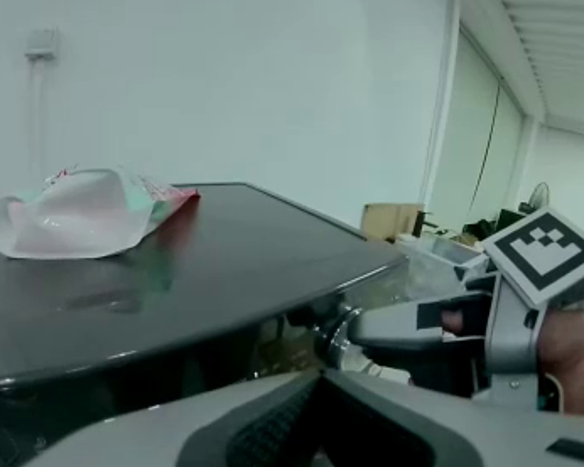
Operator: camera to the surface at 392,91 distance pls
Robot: About 1191 millimetres.
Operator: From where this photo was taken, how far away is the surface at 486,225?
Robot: About 3086 millimetres.
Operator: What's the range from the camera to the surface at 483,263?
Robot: About 1272 millimetres.
